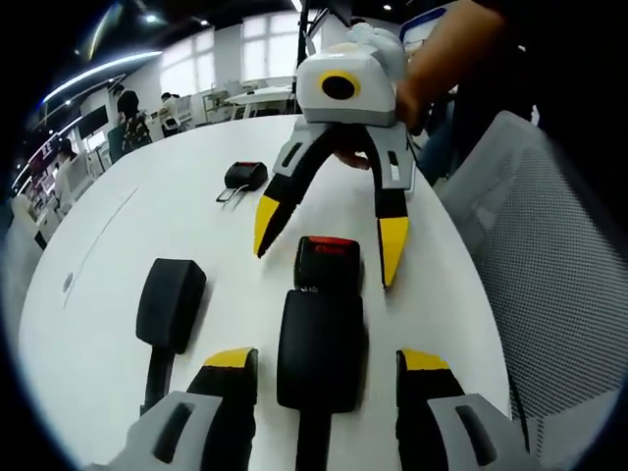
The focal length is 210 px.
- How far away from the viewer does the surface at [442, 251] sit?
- 197 millimeters
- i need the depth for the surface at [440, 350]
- 130 millimeters
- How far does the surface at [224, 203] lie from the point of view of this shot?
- 238 millimeters
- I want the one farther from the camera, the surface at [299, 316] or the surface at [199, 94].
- the surface at [199, 94]
